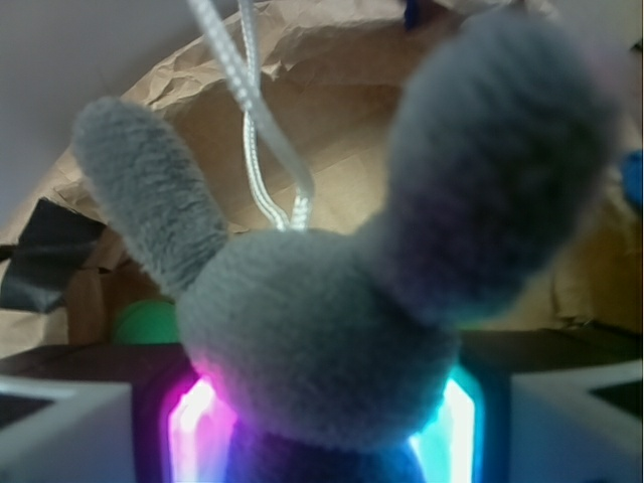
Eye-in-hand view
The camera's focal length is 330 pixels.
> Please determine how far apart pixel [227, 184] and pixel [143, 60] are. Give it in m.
0.113 m
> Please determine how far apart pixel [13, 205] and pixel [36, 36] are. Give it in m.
0.133 m
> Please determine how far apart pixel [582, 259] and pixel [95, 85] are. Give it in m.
0.328 m
